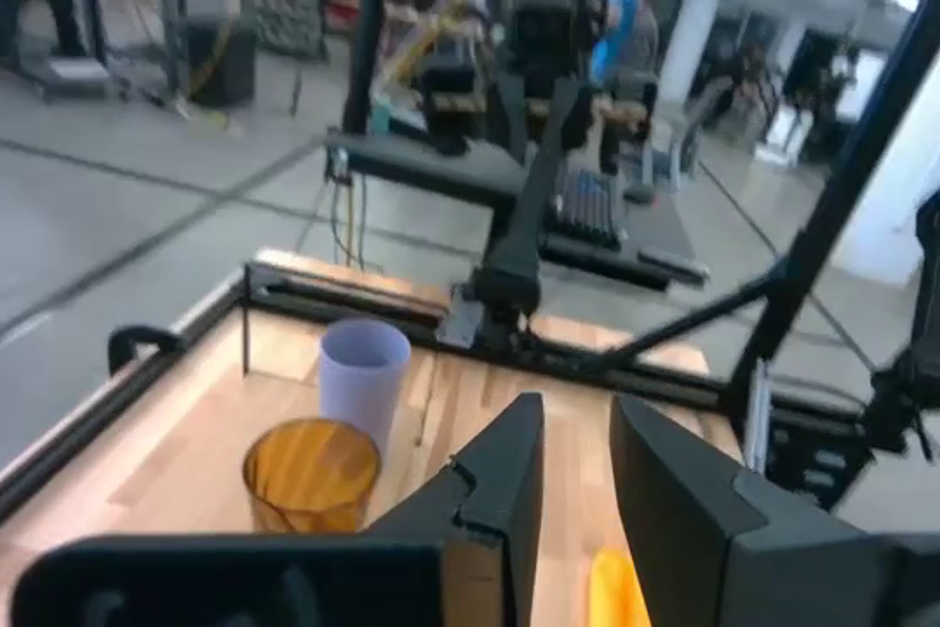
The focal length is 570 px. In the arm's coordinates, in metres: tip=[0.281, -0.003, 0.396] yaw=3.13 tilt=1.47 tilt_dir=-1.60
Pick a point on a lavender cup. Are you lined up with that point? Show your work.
Lavender cup: at (366, 347)
Where the gripper would land if lowered vertically: below the picture
Error right in the picture ≈ -0.113 m
Error up in the picture ≈ 0.375 m
Picture right, in the arm's axes = (cos(yaw), sin(yaw)) = (cos(3.13), sin(3.13)) = (-1.000, 0.012)
Picture up, in the arm's axes = (-sin(yaw), cos(yaw)) = (-0.012, -1.000)
Move = error right × picture right + error up × picture up = -0.113 × (-1.000, 0.012) + 0.375 × (-0.012, -1.000) = (0.108, -0.376) m
Goal = tip + move = (0.281, -0.003) + (0.108, -0.376) = (0.389, -0.379) m
Distance to move = √(0.108² + (-0.376)²) = 0.391 m
Lined up (within 0.02 m)? 0.391 ≥ 0.02, so no
